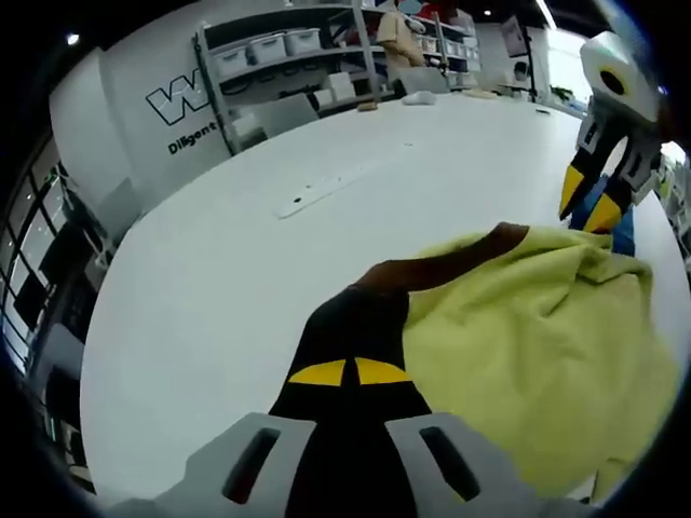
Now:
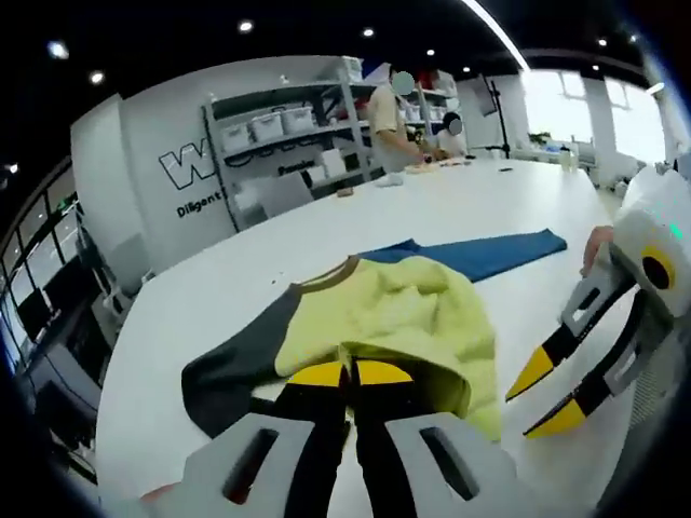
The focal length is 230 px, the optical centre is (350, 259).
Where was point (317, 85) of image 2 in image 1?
[326, 8]
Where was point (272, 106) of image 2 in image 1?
[274, 31]
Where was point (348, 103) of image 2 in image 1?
[359, 27]
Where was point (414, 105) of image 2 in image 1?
[430, 37]
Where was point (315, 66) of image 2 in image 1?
out of view
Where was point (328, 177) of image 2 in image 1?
[336, 100]
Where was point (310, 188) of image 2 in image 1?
[316, 110]
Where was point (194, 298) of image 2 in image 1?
[177, 238]
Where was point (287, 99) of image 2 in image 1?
[291, 25]
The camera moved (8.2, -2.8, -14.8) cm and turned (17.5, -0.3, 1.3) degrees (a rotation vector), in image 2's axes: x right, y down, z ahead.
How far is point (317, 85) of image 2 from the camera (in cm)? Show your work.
In image 1: (326, 8)
Lens distortion: too large to triangulate
Depth ≈ 193.7 cm
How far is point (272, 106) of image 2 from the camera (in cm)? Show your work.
In image 1: (274, 31)
Lens distortion: too large to triangulate
Depth ≈ 218.0 cm
